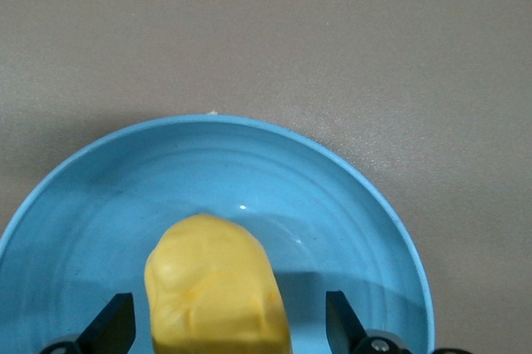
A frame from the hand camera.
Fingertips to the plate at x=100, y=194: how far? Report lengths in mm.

78 millimetres

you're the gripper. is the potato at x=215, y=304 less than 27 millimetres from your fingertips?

no

